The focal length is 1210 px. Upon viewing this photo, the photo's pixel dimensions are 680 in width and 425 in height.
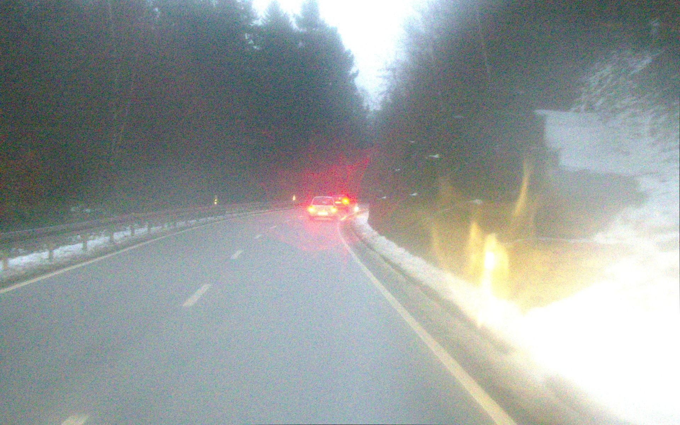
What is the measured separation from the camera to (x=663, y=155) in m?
21.6

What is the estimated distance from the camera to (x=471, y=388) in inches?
390

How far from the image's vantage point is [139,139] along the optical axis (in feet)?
198

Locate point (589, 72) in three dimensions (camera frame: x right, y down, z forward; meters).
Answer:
(7.72, -4.14, 37.20)

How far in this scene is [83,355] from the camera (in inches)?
458

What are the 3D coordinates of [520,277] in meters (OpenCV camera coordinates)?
(2.21, 0.84, 14.70)

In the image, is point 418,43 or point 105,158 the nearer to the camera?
point 105,158

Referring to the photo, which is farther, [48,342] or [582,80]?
[582,80]

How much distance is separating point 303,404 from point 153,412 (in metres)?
1.13

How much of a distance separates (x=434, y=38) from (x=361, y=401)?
46744 millimetres

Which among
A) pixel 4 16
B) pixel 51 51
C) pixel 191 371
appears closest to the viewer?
pixel 191 371

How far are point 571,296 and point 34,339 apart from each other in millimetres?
5944

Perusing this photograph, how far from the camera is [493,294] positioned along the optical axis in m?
14.7

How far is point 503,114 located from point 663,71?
270 inches

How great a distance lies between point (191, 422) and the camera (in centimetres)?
826

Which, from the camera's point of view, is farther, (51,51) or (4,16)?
(51,51)

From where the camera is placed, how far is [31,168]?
135ft

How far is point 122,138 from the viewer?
5133cm

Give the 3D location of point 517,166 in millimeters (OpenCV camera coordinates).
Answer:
(2948, -675, 19853)

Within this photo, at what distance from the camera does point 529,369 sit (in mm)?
10909

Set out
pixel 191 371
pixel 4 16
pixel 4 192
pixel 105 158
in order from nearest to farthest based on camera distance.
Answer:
pixel 191 371 < pixel 4 192 < pixel 4 16 < pixel 105 158

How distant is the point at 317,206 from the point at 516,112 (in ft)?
139

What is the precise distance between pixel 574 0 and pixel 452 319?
77.7ft
